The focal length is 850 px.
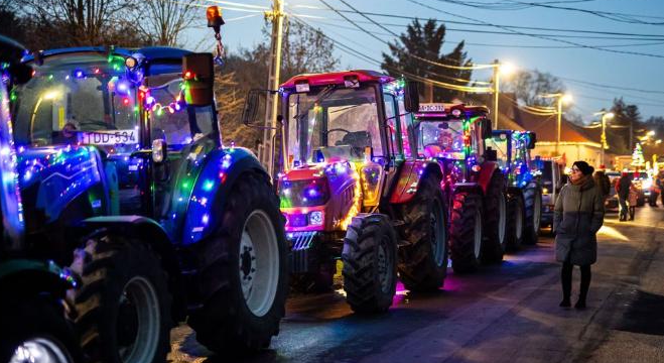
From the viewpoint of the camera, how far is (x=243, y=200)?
766 cm

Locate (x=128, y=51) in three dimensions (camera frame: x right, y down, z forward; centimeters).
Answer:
(-171, -109, 713)

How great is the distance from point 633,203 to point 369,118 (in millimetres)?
22856

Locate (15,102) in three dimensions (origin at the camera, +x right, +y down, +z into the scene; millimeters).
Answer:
(-2586, -646, 6945)

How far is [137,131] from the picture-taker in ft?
23.0

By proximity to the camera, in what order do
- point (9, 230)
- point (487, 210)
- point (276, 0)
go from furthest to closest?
1. point (276, 0)
2. point (487, 210)
3. point (9, 230)

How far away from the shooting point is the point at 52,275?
4454mm

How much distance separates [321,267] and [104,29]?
1673 cm

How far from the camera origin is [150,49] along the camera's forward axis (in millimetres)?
7338

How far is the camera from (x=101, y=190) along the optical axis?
20.9ft

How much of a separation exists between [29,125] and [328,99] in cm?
535

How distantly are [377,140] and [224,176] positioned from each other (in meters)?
4.38

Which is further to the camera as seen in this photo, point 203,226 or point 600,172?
point 600,172

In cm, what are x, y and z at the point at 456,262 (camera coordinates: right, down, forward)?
(216, 140, 1456)

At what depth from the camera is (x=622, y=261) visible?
54.3 feet

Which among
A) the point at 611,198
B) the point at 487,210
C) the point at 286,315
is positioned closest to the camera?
the point at 286,315

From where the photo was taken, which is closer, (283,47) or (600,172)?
(600,172)

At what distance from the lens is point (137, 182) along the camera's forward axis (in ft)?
22.8

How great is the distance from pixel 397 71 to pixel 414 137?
48.6m

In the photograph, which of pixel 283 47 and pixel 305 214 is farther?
pixel 283 47

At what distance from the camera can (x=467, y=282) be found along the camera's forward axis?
1348 cm

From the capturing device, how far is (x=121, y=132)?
275 inches

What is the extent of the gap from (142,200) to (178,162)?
0.56m
